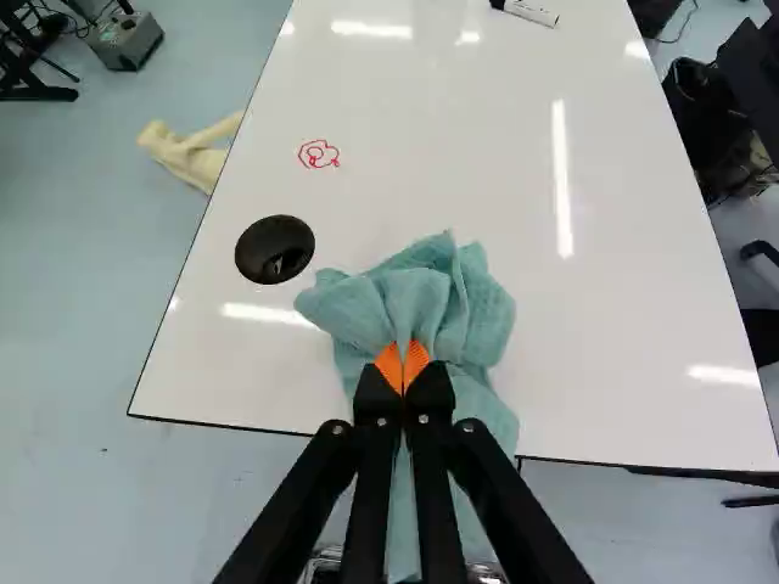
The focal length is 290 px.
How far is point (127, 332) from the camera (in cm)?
107.2
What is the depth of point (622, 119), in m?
0.394
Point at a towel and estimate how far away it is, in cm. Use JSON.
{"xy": [433, 295], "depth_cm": 18.7}
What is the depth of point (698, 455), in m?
0.248
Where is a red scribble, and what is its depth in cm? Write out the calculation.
Location: (314, 155)
Opposite edges: (298, 153), (338, 153)
Span in the image = 338 - 298 = 40 px
Physical span ≈ 5.3 cm
Depth = focal length * physical span / span in the image = 290 * 5.3 / 40 = 38.4 cm
